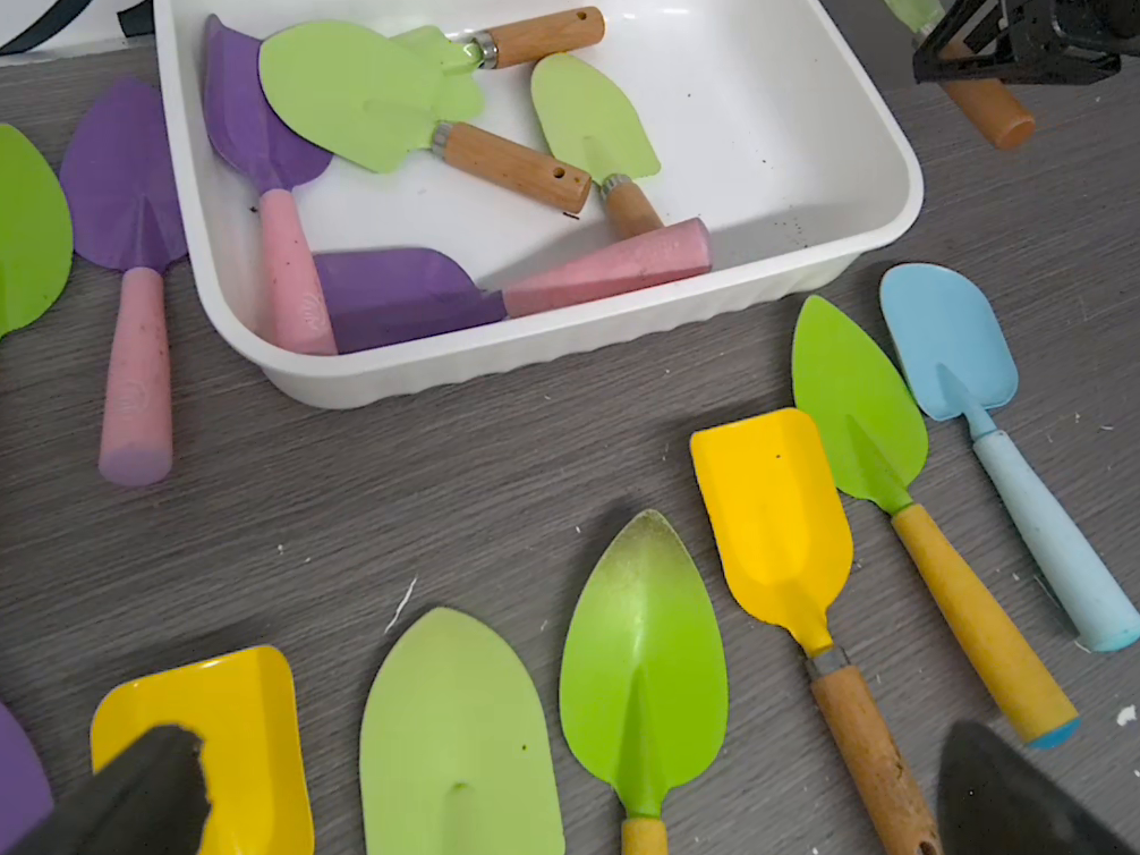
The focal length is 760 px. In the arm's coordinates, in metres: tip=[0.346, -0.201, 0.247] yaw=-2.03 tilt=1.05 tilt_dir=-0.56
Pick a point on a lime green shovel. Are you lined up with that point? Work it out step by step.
Lime green shovel: at (451, 748)
Where the gripper would land if it went straight down: (454, 831)
Offset right in the image ≈ -0.003 m
Offset up in the image ≈ 0.026 m
Image right, in the arm's axes = (cos(yaw), sin(yaw)) = (cos(-2.03), sin(-2.03)) = (-0.443, -0.896)
Image up, in the arm's axes = (-sin(yaw), cos(yaw)) = (0.896, -0.443)
Move = offset right × image right + offset up × image up = -0.003 × (-0.443, -0.896) + 0.026 × (0.896, -0.443) = (0.025, -0.009) m
New position = tip + move = (0.346, -0.201) + (0.025, -0.009) = (0.371, -0.210) m
Length of the move = √(0.025² + (-0.009)²) = 0.027 m
Lined up (within 0.02 m)? 0.027 ≥ 0.02, so no
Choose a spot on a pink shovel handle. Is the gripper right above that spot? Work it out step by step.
Pink shovel handle: at (141, 417)
Where the gripper would land if it went straight down: (454, 831)
Offset right in the image ≈ -0.136 m
Offset up in the image ≈ 0.133 m
Image right, in the arm's axes = (cos(yaw), sin(yaw)) = (cos(-2.03), sin(-2.03)) = (-0.443, -0.896)
Image up, in the arm's axes = (-sin(yaw), cos(yaw)) = (0.896, -0.443)
Move = offset right × image right + offset up × image up = -0.136 × (-0.443, -0.896) + 0.133 × (0.896, -0.443) = (0.179, 0.063) m
New position = tip + move = (0.346, -0.201) + (0.179, 0.063) = (0.525, -0.138) m
Length of the move = √(0.179² + 0.063²) = 0.190 m
Lined up (within 0.02 m)? 0.190 ≥ 0.02, so no
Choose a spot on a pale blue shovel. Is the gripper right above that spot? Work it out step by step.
Pale blue shovel: at (950, 343)
Where the gripper would land if it went straight down: (454, 831)
Offset right in the image ≈ 0.265 m
Offset up in the image ≈ 0.222 m
Image right, in the arm's axes = (cos(yaw), sin(yaw)) = (cos(-2.03), sin(-2.03)) = (-0.443, -0.896)
Image up, in the arm's axes = (-sin(yaw), cos(yaw)) = (0.896, -0.443)
Move = offset right × image right + offset up × image up = 0.265 × (-0.443, -0.896) + 0.222 × (0.896, -0.443) = (0.082, -0.336) m
New position = tip + move = (0.346, -0.201) + (0.082, -0.336) = (0.428, -0.537) m
Length of the move = √(0.082² + (-0.336)²) = 0.346 m
Lined up (within 0.02 m)? 0.346 ≥ 0.02, so no
